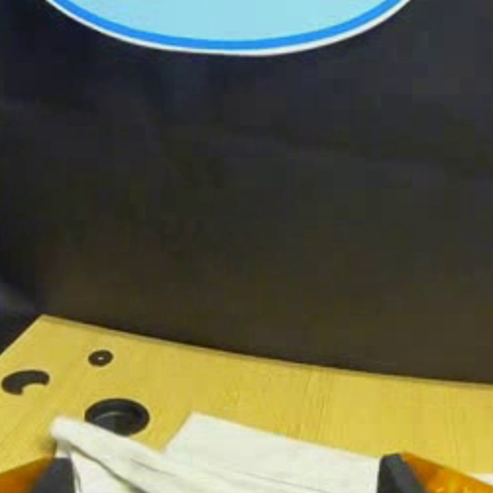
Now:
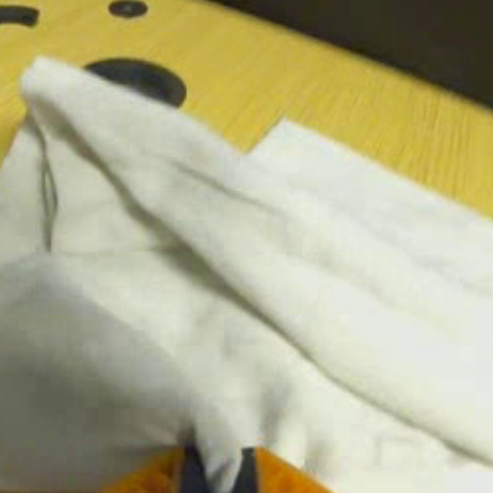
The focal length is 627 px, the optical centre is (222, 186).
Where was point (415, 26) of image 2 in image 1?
[277, 335]
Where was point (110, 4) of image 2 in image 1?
[89, 357]
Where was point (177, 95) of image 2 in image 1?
[141, 420]
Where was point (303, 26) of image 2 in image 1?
[212, 344]
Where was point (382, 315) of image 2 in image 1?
out of view
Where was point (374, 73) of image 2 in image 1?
[262, 364]
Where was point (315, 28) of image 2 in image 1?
[219, 344]
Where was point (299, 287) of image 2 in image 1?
out of view
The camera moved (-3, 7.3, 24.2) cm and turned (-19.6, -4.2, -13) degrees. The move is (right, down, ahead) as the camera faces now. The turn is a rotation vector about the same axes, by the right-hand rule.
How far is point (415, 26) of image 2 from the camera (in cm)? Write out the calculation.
Same point in image 1: (277, 335)
Lens distortion: too large to triangulate
Depth ≈ 32.5 cm
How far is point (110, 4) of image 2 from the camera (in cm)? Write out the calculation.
Same point in image 1: (89, 357)
Lens distortion: too large to triangulate
Depth ≈ 35.2 cm
